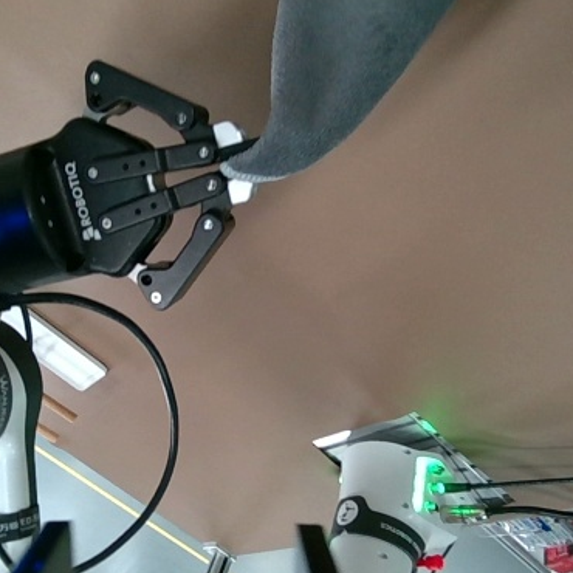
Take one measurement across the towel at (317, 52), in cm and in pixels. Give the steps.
Real size ≈ 7.1 cm
Endpoints: (276, 23), (380, 98)
Apparent size = √((380 - 276)² + (98 - 23)²) = 128 px
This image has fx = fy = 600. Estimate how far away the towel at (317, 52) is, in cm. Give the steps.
Distance = focal length × real size / apparent size = 600 × 7.1 / 128 = 33.3 cm
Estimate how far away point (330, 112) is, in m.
0.323
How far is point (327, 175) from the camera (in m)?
0.593
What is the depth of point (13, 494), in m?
0.447
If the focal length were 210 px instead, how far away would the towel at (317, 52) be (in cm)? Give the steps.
Distance = focal length × real size / apparent size = 210 × 7.1 / 128 = 11.6 cm
